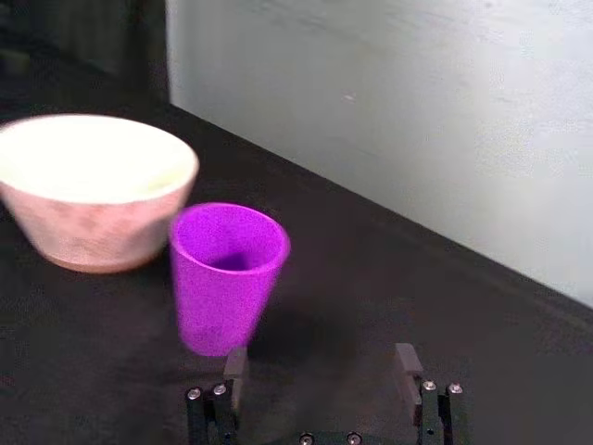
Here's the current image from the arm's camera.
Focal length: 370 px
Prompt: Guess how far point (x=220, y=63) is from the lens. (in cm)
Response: ~86.0 cm

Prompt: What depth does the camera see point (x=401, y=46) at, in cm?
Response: ~65.1 cm

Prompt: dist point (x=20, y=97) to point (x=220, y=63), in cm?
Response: ~46.7 cm

